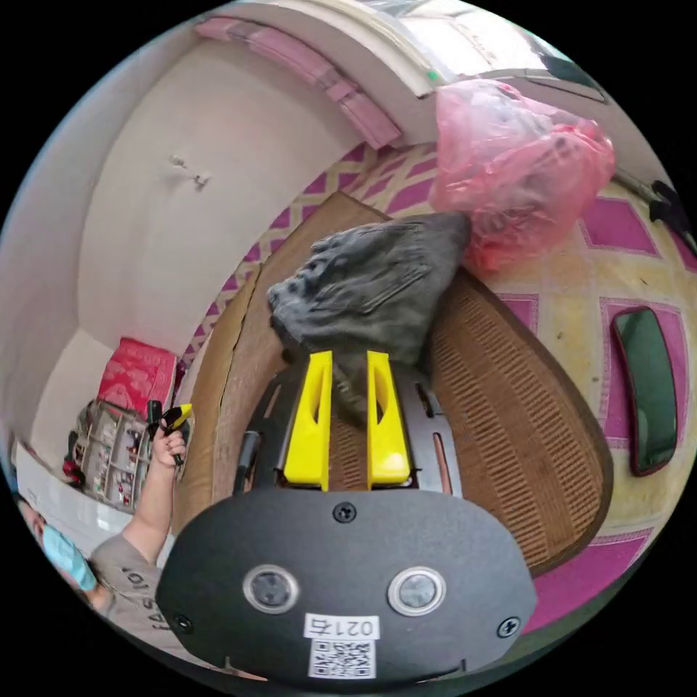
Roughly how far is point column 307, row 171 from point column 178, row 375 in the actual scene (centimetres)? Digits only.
344
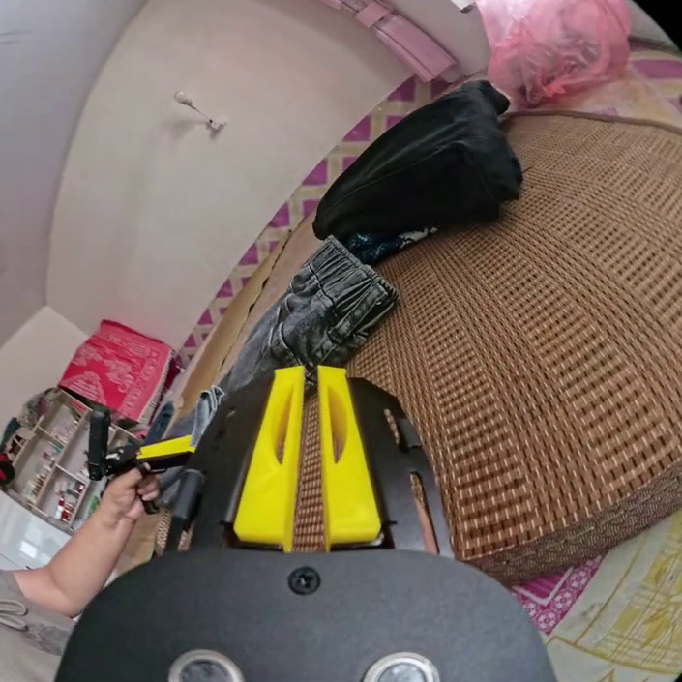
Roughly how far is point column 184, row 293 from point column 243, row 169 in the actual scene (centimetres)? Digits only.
149
